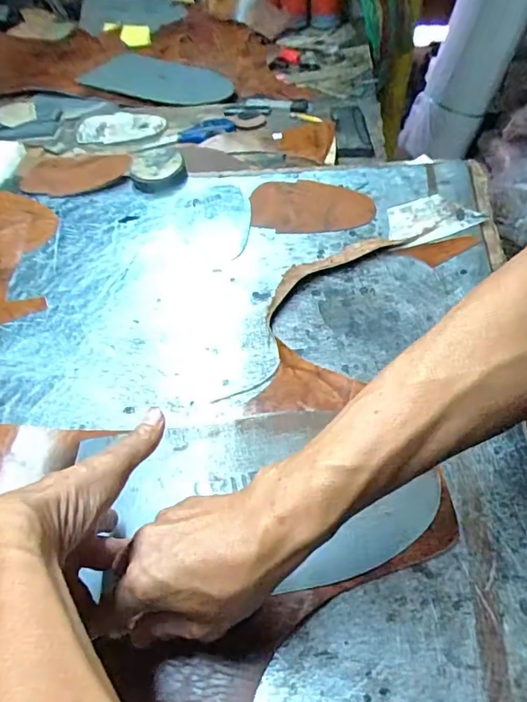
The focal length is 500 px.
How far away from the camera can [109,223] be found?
0.662 m

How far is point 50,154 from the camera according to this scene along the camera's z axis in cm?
81.7

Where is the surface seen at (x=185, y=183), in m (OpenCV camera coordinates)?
(-0.110, -0.235, 0.702)

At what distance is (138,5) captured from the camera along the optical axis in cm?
114.3

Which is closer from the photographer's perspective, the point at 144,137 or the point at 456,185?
the point at 456,185

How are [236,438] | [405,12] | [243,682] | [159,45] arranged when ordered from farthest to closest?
1. [405,12]
2. [159,45]
3. [236,438]
4. [243,682]

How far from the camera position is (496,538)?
1.215 ft

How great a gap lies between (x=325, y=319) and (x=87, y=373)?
24.9cm

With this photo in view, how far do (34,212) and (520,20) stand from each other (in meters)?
2.024

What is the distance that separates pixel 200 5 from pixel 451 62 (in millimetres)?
1299

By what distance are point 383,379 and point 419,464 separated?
0.052 meters

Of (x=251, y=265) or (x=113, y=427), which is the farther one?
(x=251, y=265)

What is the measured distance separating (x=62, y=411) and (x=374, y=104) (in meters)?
0.752

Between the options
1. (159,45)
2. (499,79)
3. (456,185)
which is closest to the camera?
(456,185)

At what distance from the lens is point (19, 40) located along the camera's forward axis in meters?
1.099

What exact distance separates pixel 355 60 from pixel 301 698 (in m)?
1.095

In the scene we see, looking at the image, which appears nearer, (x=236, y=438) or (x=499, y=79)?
(x=236, y=438)

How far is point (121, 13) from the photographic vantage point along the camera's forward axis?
1145mm

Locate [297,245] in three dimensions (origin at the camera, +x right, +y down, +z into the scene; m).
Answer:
(0.041, -0.127, 0.601)

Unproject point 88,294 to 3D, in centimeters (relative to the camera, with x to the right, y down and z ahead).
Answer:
(-20.3, -6.6, 58.1)

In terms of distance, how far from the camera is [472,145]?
212.0 centimetres

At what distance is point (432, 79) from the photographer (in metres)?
2.061

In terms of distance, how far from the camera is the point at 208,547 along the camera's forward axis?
0.917 ft
